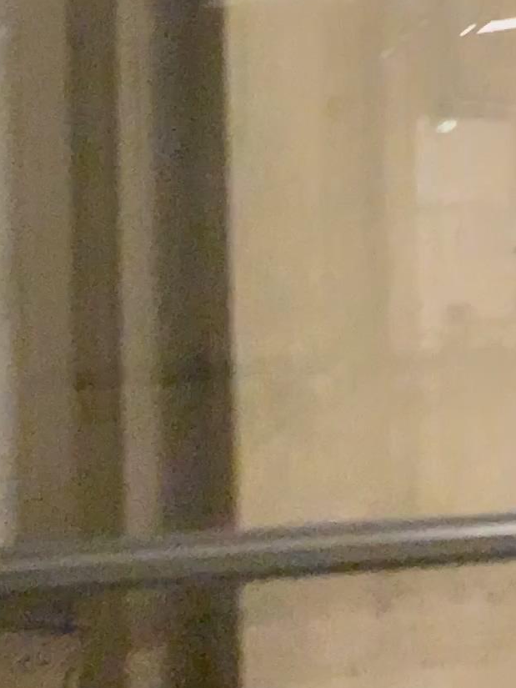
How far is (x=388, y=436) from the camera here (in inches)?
108

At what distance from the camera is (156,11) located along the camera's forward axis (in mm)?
2675

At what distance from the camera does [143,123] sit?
8.86 feet

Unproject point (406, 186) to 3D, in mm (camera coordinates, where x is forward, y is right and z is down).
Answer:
(2722, 301, -321)

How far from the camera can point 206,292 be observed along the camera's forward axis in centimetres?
268

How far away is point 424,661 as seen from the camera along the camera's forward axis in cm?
280

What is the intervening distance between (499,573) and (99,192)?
3.67ft

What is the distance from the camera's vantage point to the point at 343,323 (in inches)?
106

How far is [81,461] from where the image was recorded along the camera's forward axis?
2.79 meters

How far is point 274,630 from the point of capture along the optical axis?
2.71 metres

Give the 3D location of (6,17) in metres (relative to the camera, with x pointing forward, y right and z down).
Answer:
(2.08, -0.40, -0.52)

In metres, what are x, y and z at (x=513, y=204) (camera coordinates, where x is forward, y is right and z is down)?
(2.81, 0.53, -0.29)

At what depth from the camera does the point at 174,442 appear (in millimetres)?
2770
